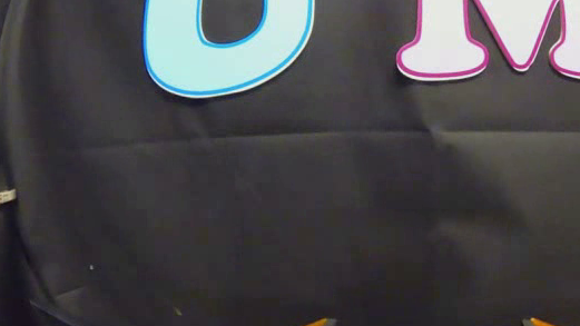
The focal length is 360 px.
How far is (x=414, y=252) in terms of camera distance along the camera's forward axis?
18.84 inches

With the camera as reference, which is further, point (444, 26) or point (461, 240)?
point (461, 240)

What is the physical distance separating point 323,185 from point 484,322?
0.35 metres

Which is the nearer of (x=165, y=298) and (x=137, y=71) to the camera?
(x=137, y=71)

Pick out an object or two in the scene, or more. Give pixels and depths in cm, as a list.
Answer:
- black cloth booth wall (422,209): 46.5 cm

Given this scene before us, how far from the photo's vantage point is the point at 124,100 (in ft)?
1.93

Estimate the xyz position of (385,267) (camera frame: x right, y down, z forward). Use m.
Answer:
(0.132, 0.175, 0.497)

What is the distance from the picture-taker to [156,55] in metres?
0.55

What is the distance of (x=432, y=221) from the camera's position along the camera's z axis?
1.520 feet

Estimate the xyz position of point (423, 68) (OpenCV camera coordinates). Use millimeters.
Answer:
(162, -141, 429)

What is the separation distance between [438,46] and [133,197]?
1.859 feet

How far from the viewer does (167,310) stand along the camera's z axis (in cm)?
66.6

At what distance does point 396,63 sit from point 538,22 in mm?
205

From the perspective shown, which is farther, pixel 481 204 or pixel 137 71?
pixel 137 71

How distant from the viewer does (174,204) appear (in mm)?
591

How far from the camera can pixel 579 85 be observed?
1.188 ft

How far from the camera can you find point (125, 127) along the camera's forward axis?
59.6cm

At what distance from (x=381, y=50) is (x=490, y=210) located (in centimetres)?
29.0
